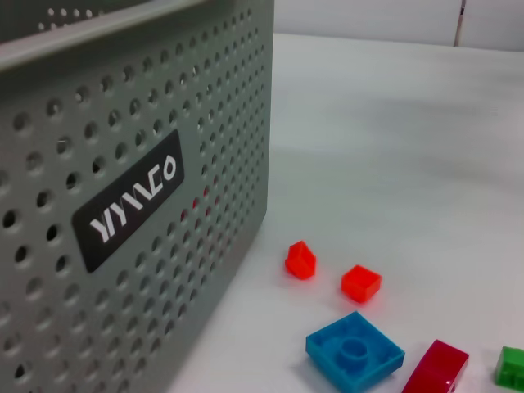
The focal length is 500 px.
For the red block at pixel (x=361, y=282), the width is 0.018 meters.
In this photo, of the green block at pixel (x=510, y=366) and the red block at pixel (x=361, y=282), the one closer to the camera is the green block.
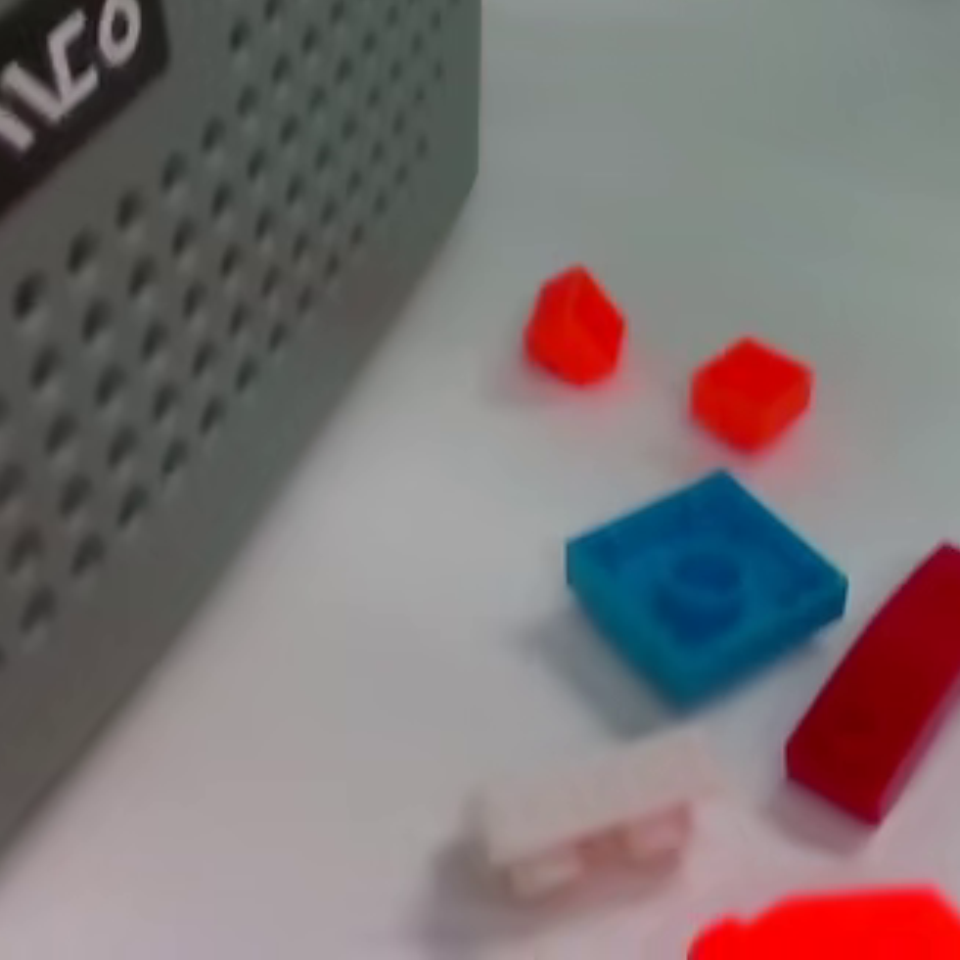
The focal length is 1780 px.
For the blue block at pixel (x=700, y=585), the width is 0.033 meters.
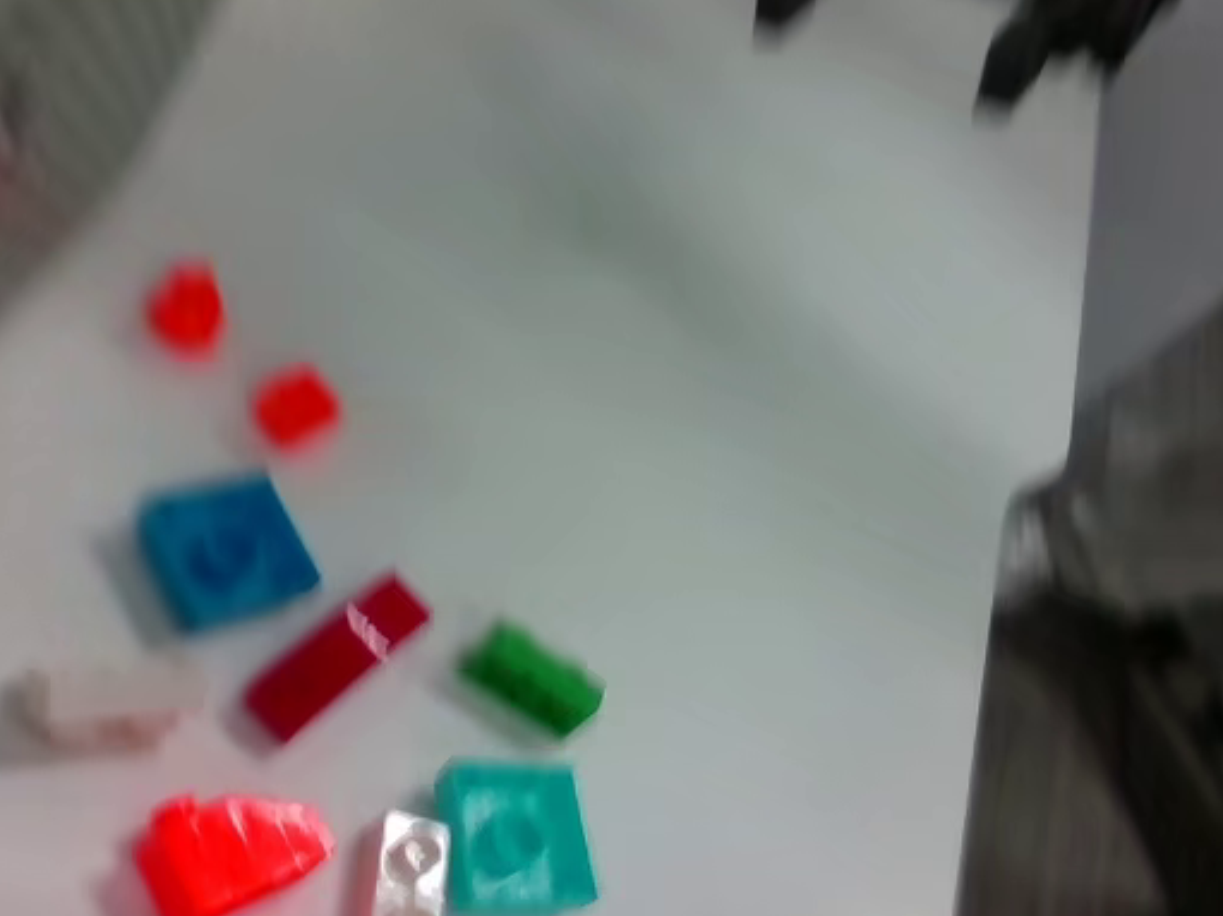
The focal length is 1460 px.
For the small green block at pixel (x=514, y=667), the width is 0.015 meters.
